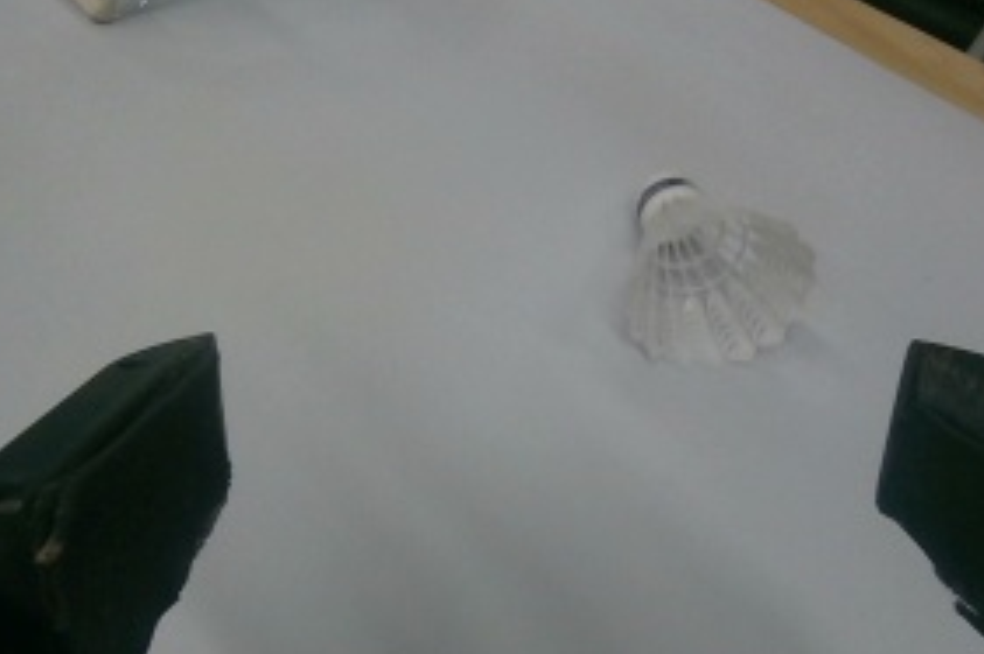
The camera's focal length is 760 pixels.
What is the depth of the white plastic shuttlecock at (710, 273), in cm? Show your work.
Actual span: about 6.4 cm
Endpoints: (636, 266), (810, 284)
Apparent span = sqrt((810 - 636)^2 + (284 - 266)^2) = 175 px
Depth = focal length * actual span / apparent span = 760 * 6.4 / 175 = 27.8 cm
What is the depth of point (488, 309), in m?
0.28
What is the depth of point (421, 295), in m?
0.28
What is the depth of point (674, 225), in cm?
29.5
